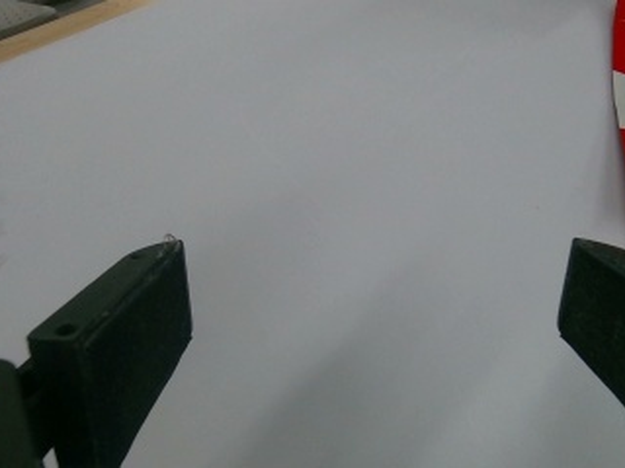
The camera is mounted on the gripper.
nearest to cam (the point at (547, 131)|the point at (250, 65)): point at (547, 131)
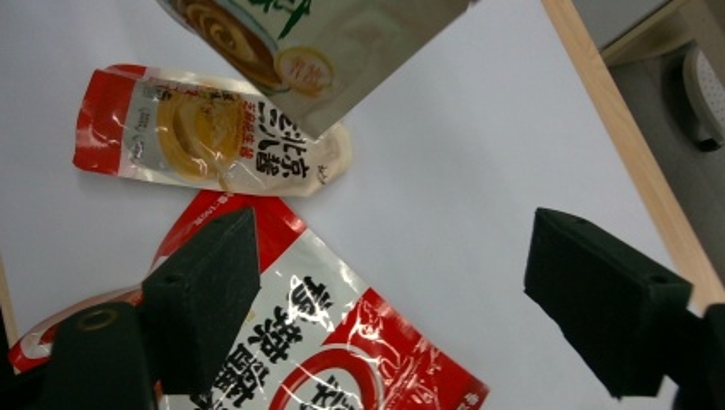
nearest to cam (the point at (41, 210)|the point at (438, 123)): point at (41, 210)
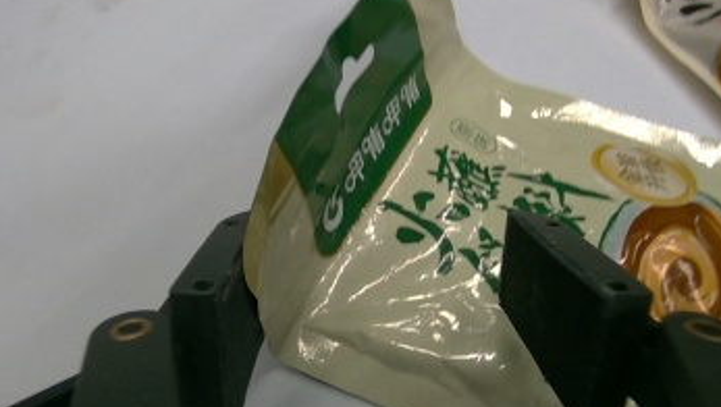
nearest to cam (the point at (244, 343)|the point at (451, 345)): point at (244, 343)
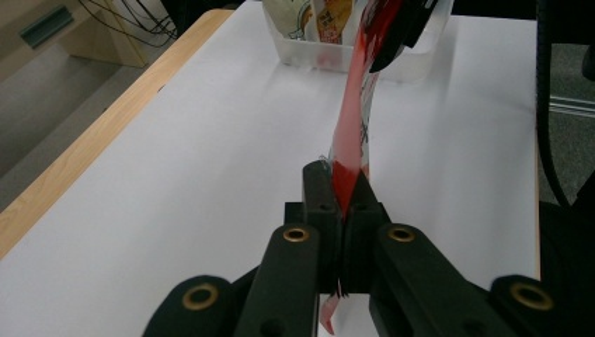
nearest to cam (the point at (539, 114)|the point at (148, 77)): point at (539, 114)
